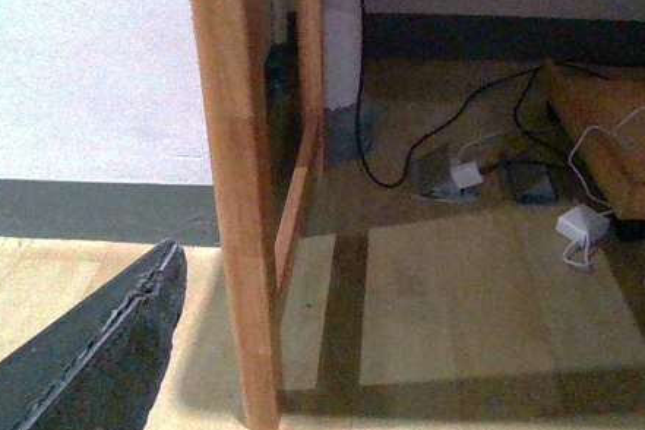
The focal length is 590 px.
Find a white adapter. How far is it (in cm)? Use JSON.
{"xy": [579, 224], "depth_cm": 88.4}
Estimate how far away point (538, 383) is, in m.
0.663
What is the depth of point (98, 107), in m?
0.733
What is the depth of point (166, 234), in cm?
84.9
